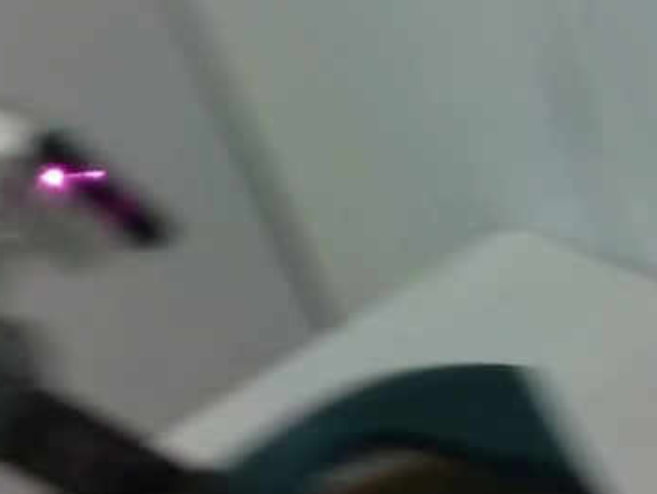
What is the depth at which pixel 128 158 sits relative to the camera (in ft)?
4.554

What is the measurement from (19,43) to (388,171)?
19.60 inches

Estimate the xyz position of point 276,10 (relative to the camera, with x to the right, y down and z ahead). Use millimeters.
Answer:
(-52, -234, 1116)

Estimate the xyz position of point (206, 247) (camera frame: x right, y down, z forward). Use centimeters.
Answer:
(-15.3, 0.1, 145.2)

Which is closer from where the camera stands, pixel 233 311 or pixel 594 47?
pixel 594 47

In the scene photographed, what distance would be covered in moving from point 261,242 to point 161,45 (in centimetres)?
28.2

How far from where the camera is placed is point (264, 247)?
1.475 metres

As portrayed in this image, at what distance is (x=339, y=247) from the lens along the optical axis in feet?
4.436

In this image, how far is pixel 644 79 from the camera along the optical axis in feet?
2.029

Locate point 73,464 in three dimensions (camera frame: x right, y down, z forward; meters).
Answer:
(-0.094, 0.081, 0.440)

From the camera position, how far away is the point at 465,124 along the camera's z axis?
86.3 centimetres

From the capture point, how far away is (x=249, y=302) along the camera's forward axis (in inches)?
58.79

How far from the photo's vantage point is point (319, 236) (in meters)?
1.411

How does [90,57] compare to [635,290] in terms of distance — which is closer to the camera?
[635,290]

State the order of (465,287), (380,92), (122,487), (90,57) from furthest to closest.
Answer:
(90,57)
(380,92)
(465,287)
(122,487)

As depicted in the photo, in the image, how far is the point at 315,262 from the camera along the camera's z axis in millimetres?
1493

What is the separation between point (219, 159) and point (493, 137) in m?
0.643

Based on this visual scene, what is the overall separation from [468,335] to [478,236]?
202mm

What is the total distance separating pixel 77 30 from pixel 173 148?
0.583 ft

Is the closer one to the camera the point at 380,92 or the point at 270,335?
the point at 380,92

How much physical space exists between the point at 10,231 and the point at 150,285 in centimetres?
98.7

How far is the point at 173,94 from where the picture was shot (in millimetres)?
1379

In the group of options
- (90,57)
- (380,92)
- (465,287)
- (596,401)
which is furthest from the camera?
(90,57)
